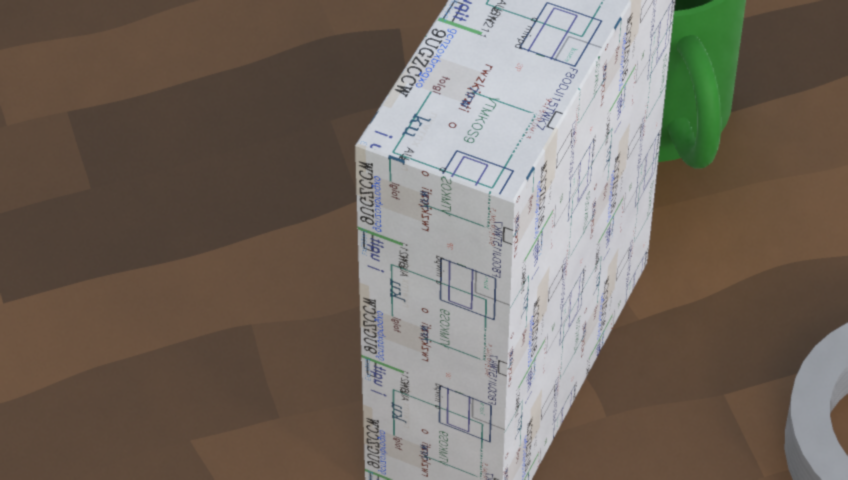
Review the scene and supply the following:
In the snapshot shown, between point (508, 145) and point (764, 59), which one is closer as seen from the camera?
point (508, 145)

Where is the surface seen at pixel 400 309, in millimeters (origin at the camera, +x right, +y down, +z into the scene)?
(-8, 25, 963)

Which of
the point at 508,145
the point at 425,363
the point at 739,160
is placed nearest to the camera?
the point at 508,145

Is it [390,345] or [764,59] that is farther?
[764,59]

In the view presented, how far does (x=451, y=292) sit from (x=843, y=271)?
0.839 ft

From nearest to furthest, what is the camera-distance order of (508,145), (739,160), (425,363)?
1. (508,145)
2. (425,363)
3. (739,160)

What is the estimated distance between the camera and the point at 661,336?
1.112 metres

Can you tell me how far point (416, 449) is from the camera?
1.029 metres

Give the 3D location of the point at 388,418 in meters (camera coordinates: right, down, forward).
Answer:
(-0.014, 0.068, 1.021)

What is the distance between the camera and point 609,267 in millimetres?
1066

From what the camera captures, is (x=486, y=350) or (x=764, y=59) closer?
(x=486, y=350)

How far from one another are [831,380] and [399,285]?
8.32 inches

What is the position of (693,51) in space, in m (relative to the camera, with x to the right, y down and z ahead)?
(0.111, -0.078, 1.102)

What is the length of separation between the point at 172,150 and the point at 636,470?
0.259 m

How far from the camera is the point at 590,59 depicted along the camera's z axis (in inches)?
36.49

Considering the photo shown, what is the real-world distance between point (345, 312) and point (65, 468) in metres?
0.136

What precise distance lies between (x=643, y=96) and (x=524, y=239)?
0.123m

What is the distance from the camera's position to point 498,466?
101.1cm

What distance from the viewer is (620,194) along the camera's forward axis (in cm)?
103.8

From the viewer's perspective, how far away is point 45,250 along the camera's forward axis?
1141mm

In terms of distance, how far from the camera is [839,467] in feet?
3.420

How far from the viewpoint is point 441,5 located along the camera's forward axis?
1.231 meters

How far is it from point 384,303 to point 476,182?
0.295ft
